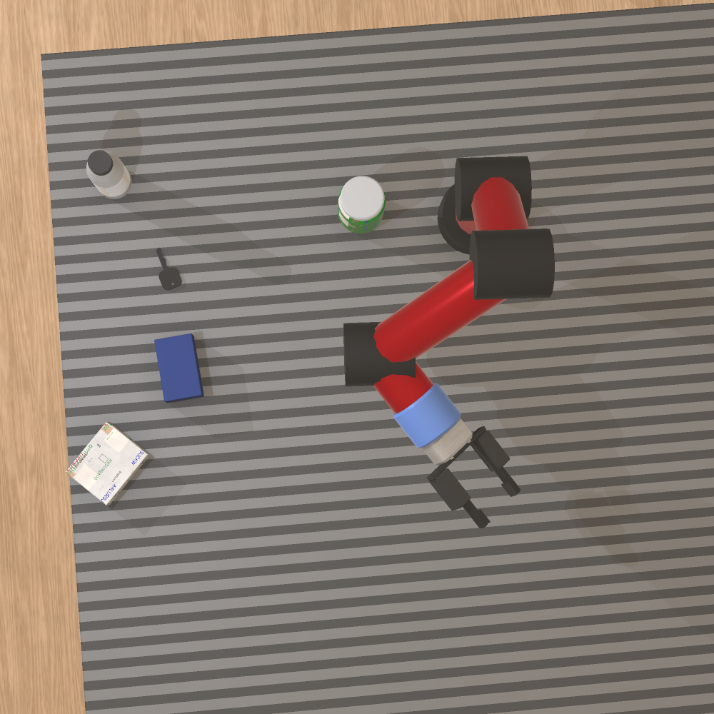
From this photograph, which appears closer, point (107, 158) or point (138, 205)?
point (107, 158)

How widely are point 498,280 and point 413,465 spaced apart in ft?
1.332

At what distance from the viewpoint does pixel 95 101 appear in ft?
5.830

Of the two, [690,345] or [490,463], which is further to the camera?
[690,345]

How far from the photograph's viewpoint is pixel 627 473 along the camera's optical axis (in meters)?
1.752

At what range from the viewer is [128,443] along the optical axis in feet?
5.613

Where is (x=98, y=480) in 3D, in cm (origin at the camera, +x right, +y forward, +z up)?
(-33.7, 170.6, -16.1)

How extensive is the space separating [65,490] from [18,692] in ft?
1.223

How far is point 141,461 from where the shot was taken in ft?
5.609

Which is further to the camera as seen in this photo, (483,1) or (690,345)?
(483,1)

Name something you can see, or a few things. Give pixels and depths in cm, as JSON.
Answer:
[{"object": "jar", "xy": [361, 204], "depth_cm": 167.5}, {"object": "block", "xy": [178, 368], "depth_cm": 171.2}]

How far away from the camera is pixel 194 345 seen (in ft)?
5.693

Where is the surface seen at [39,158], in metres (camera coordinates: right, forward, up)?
(-0.596, 2.456, 0.372)

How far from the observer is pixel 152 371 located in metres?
1.748

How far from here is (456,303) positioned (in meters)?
1.471

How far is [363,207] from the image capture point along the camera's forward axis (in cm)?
167.5

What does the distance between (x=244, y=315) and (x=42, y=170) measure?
0.875m

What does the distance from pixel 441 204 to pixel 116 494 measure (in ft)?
1.888
